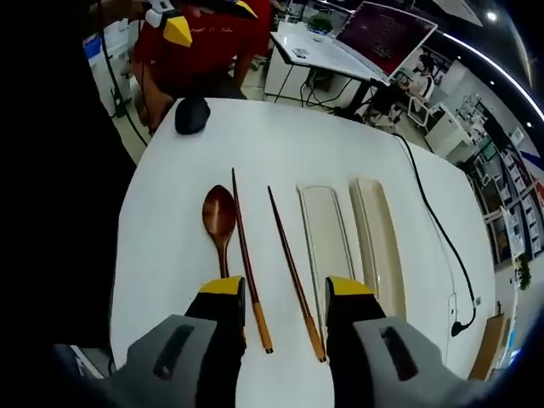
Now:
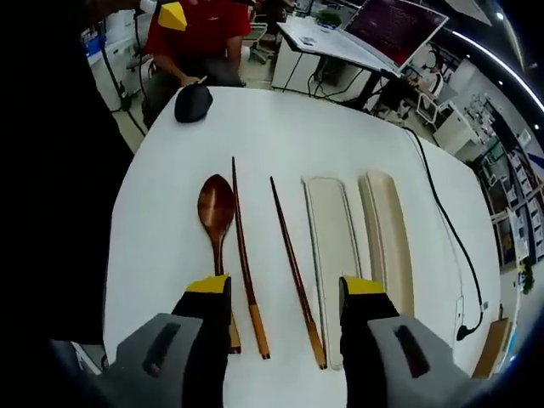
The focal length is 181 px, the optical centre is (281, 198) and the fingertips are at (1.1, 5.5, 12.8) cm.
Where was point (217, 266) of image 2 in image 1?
[222, 270]
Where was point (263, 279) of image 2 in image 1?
[265, 280]
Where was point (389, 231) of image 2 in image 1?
[379, 235]
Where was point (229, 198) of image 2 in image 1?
[231, 207]
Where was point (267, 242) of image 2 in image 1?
[267, 247]
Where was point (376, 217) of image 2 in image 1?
[366, 222]
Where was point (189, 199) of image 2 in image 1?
[193, 208]
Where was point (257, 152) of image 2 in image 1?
[254, 163]
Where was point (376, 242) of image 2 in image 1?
[366, 246]
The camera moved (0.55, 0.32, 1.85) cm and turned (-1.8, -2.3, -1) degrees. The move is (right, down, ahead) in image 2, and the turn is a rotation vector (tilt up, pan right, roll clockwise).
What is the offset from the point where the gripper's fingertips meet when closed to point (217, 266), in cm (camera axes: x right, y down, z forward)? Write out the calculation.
In image 1: (222, 270)
Lens distortion: small
Corrected for the turn = (222, 270) rotated by (1.8, 2.3, 1) degrees = (229, 262)
Disparity in x = 229 − 217 = 12 px
Pixels from centre = 229 − 281 = -52 px
Depth = (focal length × move right − pixels from centre × move ahead) / disparity = (181 × 0.55 − (-52) × 1.85) / 12 = (99.55 − (-96.2)) / 12 = 195.75 / 12 = 16.3 cm
Right of the camera ≈ -6.5 cm
Down from the camera ≈ 6.8 cm
From the fingertips = (right, down, depth) − fingertips = (-6.5, 6.8, 16.3) − (1.1, 5.5, 12.8) = (-7.6, 1.3, 3.5) cm
Between the fingers? no
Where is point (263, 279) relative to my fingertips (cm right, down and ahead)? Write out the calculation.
In image 1: (265, 280)
Lens distortion: small
Corrected for the turn = (265, 280) rotated by (1.8, 2.3, 1) degrees = (271, 273)
Disparity in x = 271 − 263 = 8 px, too small to triangulate
Estimated depth ≈ 16.3 cm
Right of the camera ≈ -1.7 cm
Down from the camera ≈ 7.9 cm
From the fingertips = (right, down, depth) − fingertips = (-1.7, 7.9, 16.3) − (1.1, 5.5, 12.8) = (-2.8, 2.4, 3.5) cm
Between the fingers? no
